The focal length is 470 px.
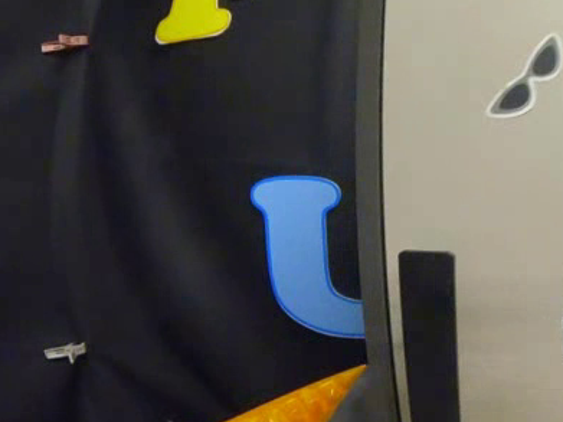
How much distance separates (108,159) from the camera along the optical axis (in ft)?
3.463

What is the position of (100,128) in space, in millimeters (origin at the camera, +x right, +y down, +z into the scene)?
(-445, -193, 1046)

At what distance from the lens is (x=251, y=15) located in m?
0.945

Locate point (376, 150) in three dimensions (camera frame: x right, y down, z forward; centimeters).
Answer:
(6.3, -4.6, 31.0)

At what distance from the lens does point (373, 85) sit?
1.012 ft

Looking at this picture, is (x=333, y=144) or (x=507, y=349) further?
(x=333, y=144)

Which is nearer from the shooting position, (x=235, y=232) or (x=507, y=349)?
(x=507, y=349)

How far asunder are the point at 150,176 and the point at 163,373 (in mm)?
521

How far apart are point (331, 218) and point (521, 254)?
1.985 feet

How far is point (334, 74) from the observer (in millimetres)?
857

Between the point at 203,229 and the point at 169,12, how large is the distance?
56.6 centimetres

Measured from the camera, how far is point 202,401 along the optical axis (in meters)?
1.074

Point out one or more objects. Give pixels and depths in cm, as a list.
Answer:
- flat rectangular handle [429,346]: 29.8 cm

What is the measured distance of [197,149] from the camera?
1015 millimetres

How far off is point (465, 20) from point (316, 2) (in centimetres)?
69.3

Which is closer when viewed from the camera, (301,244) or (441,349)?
(441,349)

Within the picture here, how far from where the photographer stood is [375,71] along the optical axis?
307mm

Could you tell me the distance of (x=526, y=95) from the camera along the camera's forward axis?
9.92 inches
